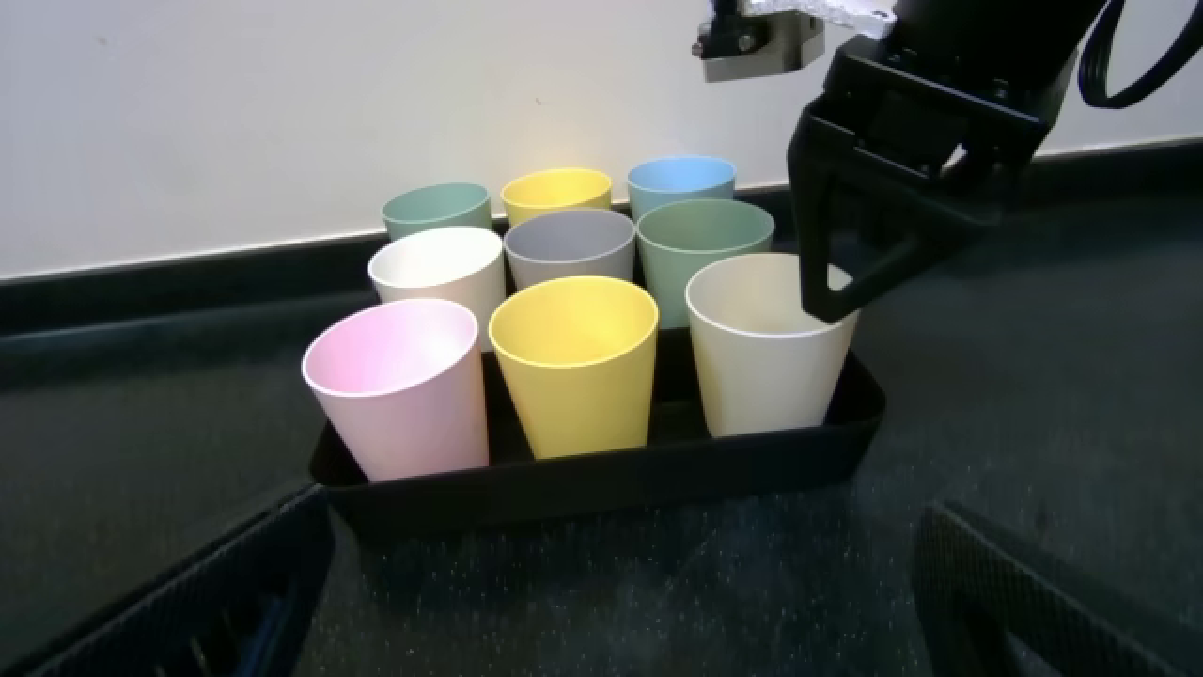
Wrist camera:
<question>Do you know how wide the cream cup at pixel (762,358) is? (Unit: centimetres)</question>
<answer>roughly 6.6 cm</answer>
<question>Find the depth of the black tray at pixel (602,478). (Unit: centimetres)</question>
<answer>roughly 26.7 cm</answer>
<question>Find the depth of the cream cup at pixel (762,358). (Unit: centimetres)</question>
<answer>roughly 25.5 cm</answer>
